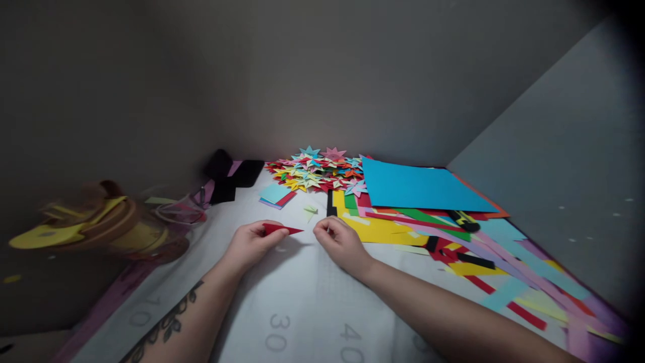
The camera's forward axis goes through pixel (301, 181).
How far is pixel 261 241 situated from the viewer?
0.829 feet

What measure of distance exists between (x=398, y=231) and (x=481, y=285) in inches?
5.97

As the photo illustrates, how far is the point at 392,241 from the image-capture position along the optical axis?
0.328m

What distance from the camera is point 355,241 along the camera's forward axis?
25.3 centimetres

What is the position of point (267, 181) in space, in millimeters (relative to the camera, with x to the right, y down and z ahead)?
(-106, 0, 497)

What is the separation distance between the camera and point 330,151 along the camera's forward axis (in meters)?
0.524

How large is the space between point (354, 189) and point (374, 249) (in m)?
0.199

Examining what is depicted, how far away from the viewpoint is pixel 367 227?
0.354 meters

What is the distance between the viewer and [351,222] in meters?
0.367

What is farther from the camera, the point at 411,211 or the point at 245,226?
the point at 411,211

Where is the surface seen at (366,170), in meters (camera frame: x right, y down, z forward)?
(0.190, -0.044, 0.463)

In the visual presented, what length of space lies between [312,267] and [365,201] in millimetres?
235

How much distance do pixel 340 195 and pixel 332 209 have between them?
0.205ft

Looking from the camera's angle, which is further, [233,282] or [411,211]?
[411,211]

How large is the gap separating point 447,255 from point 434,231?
5.9 centimetres

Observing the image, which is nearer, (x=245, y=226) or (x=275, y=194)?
(x=245, y=226)

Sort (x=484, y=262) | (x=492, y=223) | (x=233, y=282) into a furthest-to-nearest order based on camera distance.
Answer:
(x=492, y=223)
(x=484, y=262)
(x=233, y=282)

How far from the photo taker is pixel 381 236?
336 mm

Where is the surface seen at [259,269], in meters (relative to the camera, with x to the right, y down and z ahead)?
(-0.076, 0.211, 0.287)

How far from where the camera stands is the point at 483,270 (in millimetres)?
286

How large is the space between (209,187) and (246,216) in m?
0.190

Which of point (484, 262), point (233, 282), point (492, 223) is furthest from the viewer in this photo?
point (492, 223)

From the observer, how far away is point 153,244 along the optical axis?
24.8cm
